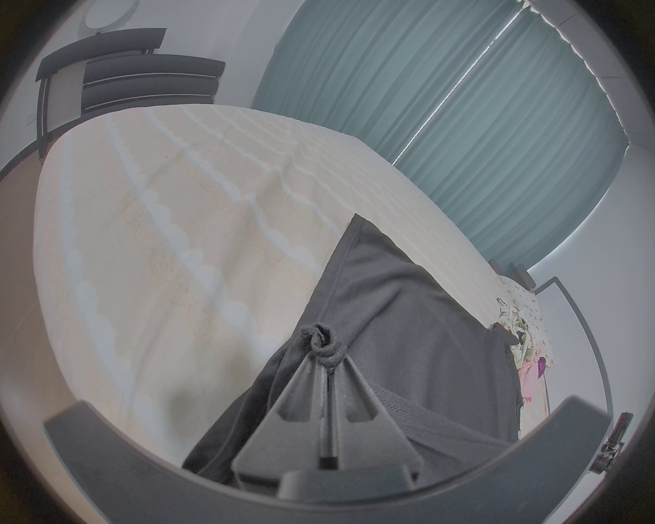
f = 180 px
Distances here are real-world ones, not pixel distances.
**Question:** Point (446, 368) from point (406, 259), distance?
**Answer:** 15.0 cm

**Question:** what is distance between point (407, 108) and point (194, 140)
**Answer:** 159.5 cm

**Question:** From where this photo was taken, how far away is point (382, 379)?
**Answer:** 11.5 cm

